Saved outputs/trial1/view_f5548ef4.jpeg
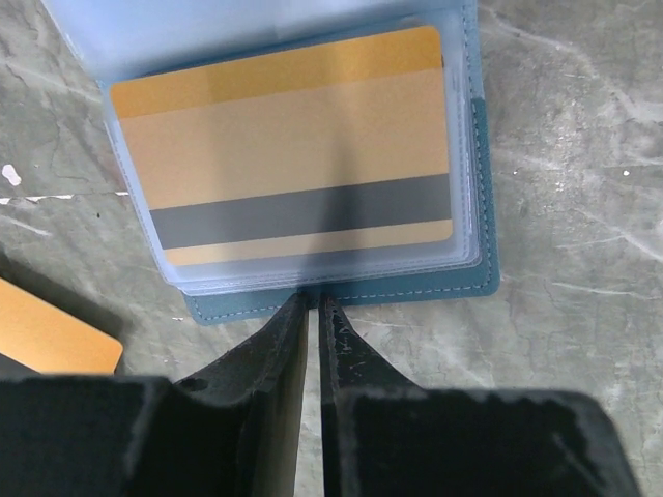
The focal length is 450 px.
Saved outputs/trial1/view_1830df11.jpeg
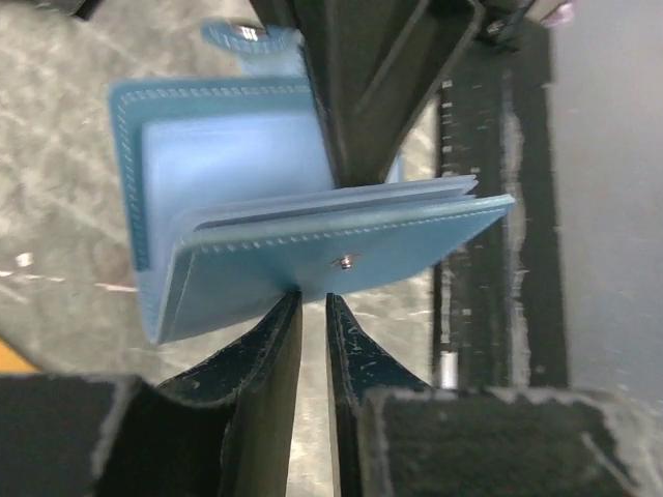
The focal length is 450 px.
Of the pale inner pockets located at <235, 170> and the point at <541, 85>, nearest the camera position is the pale inner pockets located at <235, 170>.
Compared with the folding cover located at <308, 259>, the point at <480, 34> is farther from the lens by 11.1 inches.
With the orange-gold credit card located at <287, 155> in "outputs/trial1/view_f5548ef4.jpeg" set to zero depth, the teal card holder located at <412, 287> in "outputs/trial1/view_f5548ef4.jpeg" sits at 0.8 inches.
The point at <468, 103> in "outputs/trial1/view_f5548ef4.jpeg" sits 4.5 inches from the camera.
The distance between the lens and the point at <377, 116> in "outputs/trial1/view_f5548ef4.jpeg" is 4.4 inches.
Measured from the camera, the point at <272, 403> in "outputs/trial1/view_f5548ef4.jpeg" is 2.8 inches away.
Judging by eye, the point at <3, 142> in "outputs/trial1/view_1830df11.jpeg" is 9.7 inches from the camera.
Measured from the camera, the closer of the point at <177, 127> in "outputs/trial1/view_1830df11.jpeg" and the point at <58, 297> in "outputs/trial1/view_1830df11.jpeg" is the point at <177, 127> in "outputs/trial1/view_1830df11.jpeg".
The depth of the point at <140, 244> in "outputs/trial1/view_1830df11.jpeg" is 5.3 inches.
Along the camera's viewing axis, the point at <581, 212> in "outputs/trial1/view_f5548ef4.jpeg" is 5.1 inches out.
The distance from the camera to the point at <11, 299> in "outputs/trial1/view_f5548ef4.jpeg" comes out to 6.3 inches.
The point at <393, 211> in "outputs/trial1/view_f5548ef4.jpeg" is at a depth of 4.9 inches.
